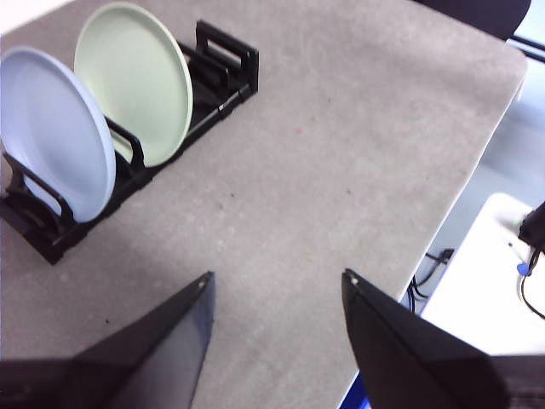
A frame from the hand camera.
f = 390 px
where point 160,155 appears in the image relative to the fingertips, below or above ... above
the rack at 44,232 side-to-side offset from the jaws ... left 27.7 centimeters
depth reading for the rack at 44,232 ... 45.7 centimeters
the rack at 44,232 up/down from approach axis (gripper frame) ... down 11.9 centimeters
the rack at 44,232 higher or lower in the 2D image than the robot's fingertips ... higher
